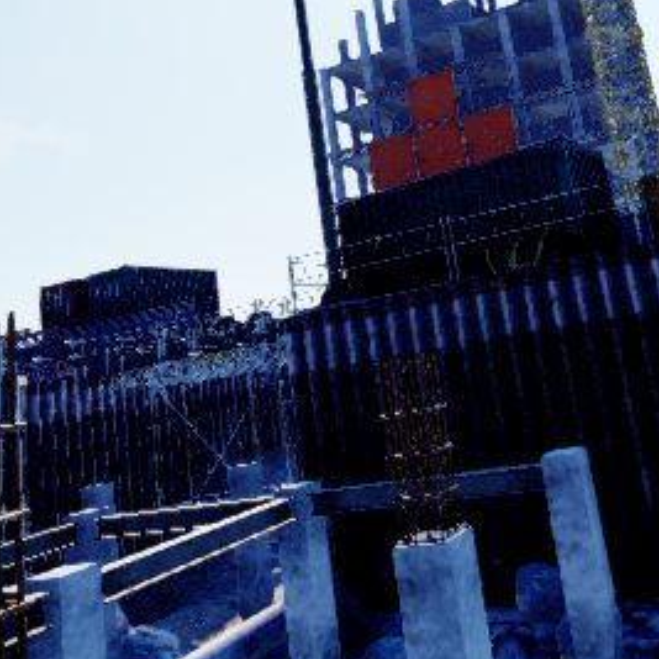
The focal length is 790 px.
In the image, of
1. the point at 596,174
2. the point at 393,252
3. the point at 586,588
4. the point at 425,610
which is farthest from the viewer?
the point at 393,252

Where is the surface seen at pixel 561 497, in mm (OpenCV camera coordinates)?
(3640, 2487, 12376)

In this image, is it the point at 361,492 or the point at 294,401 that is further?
the point at 294,401

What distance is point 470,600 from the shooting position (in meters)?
8.20

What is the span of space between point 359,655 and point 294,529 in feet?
10.3

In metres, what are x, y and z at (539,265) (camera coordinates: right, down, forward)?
(4.14, -1.28, 14.99)

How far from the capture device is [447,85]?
5599 cm

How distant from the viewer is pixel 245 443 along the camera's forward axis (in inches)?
1412

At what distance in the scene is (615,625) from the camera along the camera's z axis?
12.4 m

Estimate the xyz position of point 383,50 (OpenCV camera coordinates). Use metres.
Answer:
(4.49, -22.68, 61.22)

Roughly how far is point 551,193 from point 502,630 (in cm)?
807

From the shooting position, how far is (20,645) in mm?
4255

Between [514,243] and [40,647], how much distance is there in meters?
9.79

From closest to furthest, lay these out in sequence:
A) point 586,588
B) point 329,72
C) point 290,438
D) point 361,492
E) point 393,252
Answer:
point 586,588 → point 361,492 → point 393,252 → point 290,438 → point 329,72

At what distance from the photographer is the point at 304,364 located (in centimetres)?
1786

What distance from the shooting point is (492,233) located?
1669 centimetres

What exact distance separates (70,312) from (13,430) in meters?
37.6

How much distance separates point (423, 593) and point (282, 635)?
9.80m

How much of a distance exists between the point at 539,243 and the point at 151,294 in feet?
89.6

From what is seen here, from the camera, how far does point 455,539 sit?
8130mm

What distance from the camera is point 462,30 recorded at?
191ft

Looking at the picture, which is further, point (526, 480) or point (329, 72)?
point (329, 72)
